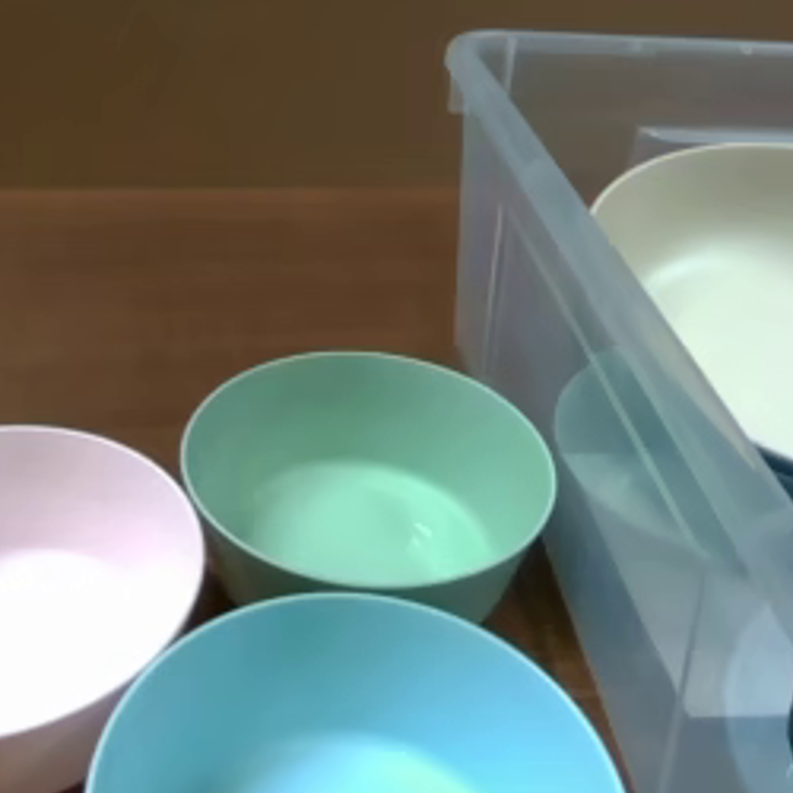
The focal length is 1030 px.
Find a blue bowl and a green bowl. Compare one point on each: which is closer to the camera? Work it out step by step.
Blue bowl: at (344, 740), depth ≈ 27.8 cm
Green bowl: at (372, 483), depth ≈ 38.1 cm
Comparison: 27.8 < 38.1
Answer: blue bowl
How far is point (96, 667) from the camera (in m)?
0.302
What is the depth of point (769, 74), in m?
0.450
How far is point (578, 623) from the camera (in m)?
0.325
